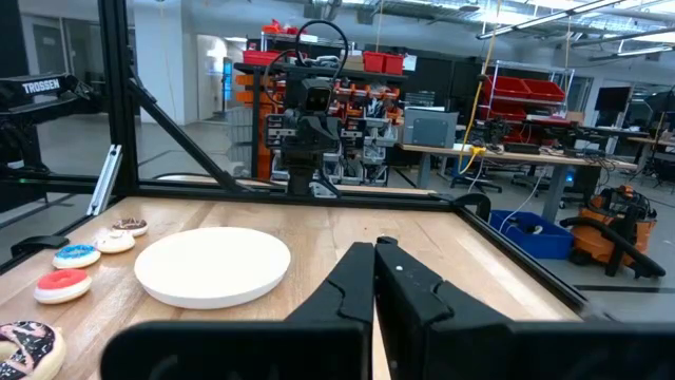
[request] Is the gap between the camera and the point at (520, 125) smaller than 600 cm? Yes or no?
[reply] yes
